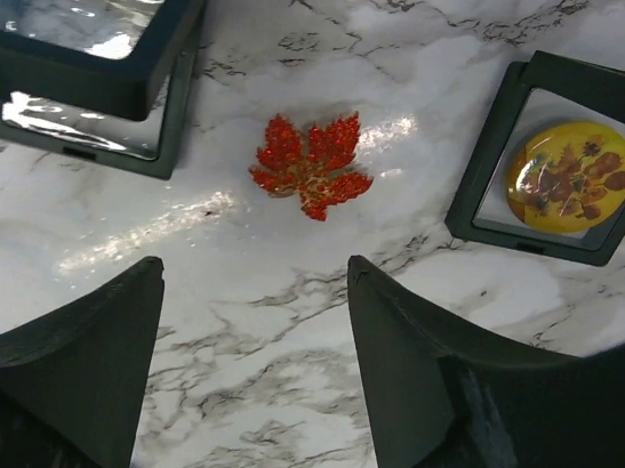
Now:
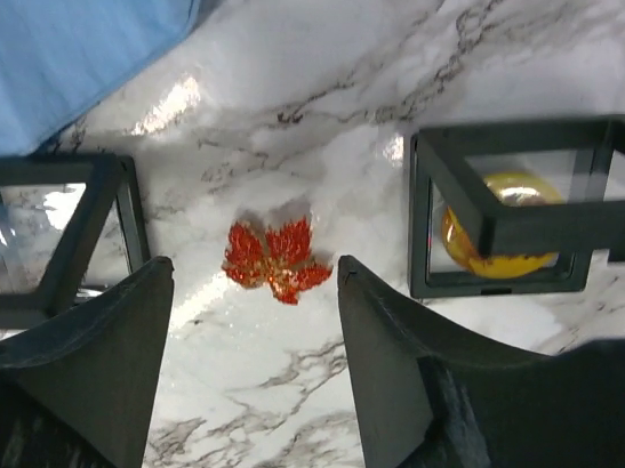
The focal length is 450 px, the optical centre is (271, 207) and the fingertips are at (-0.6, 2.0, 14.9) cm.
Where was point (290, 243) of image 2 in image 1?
[334, 148]
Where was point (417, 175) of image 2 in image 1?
[505, 107]
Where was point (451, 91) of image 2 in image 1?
[566, 27]
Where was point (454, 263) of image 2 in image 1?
[505, 208]
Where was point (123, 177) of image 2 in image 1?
[197, 12]
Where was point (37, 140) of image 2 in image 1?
out of view
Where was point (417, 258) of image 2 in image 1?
[470, 197]
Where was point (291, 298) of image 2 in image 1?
[320, 212]
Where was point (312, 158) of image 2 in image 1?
[405, 56]
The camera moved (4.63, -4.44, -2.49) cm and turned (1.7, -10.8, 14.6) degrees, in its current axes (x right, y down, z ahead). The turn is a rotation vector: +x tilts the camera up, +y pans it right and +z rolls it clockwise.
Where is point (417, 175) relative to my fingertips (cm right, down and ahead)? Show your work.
In image 1: (505, 107)
Lens distortion: small
With the camera's turn undone = (505, 107) rotated by (-1.7, 10.8, -14.6) degrees = (585, 36)
Disparity in x = 585 - 417 = 168 px
Pixels from centre = 585 - 271 = 314 px
Depth = (focal length * move right - pixels from centre * move ahead) / disparity = (450 * 4.63 - 314 * (-2.49)) / 168 = (2083.5 - (-781.86)) / 168 = 2865.36 / 168 = 17.1 cm
Right of the camera = (x - centre x) * depth / focal length = (417 - 271) * 17.1 / 450 = 5.5 cm
Down from the camera = (y - centre y) * depth / focal length = (175 - 207) * 17.1 / 450 = -1.2 cm
Offset = (right, down, depth) - fingertips = (5.5, -1.2, 17.1) - (-0.6, 2.0, 14.9) = (6.1, -3.2, 2.2) cm
Between the fingers? no
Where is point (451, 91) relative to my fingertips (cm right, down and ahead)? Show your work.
In image 1: (566, 27)
Lens distortion: small
With the camera's turn undone = (566, 27) rotated by (-1.7, 10.8, -14.6) degrees = (634, -72)
Disparity in x = 634 - 451 = 183 px
Pixels from centre = 634 - 271 = 363 px
Depth = (focal length * move right - pixels from centre * move ahead) / disparity = (450 * 4.63 - 363 * (-2.49)) / 183 = (2083.5 - (-903.87)) / 183 = 2987.37 / 183 = 16.3 cm
Right of the camera = (x - centre x) * depth / focal length = (451 - 271) * 16.3 / 450 = 6.5 cm
Down from the camera = (y - centre y) * depth / focal length = (91 - 207) * 16.3 / 450 = -4.2 cm
Offset = (right, down, depth) - fingertips = (6.5, -4.2, 16.3) - (-0.6, 2.0, 14.9) = (7.1, -6.2, 1.4) cm
Between the fingers? no
